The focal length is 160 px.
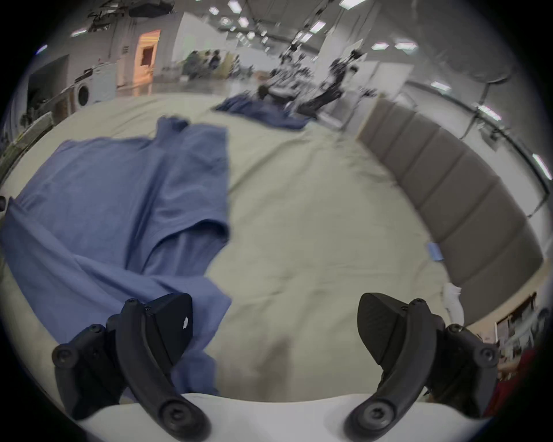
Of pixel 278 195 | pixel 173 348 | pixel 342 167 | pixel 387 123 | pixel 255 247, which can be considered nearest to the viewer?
pixel 173 348

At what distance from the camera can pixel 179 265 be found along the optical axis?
14.1 centimetres

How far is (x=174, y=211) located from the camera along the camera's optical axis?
0.562 ft

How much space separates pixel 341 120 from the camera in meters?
2.935

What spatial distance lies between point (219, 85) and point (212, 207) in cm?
555.6

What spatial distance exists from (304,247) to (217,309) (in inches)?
5.22

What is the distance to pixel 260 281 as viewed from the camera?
0.166m

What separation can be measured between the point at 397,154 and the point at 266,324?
82.5cm

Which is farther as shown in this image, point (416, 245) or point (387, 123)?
point (387, 123)

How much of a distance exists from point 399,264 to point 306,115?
2326mm

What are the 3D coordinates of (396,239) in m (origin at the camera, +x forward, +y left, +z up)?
(0.318, -0.282, -0.043)

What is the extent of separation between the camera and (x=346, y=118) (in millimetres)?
2767

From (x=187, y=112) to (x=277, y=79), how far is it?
3.733 metres

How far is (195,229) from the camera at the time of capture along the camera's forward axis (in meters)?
0.169

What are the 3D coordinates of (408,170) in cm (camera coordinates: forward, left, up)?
(52.2, -55.9, 21.3)

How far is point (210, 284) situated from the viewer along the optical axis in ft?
0.466

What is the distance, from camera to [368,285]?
209 mm

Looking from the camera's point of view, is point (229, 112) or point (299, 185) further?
point (229, 112)

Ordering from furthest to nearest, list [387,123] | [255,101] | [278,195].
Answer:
1. [387,123]
2. [255,101]
3. [278,195]

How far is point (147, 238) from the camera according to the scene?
14.2 cm

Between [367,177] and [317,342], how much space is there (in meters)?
0.517

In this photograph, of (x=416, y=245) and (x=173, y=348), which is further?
(x=416, y=245)

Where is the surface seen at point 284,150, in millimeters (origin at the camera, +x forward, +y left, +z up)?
(389, -21, 179)
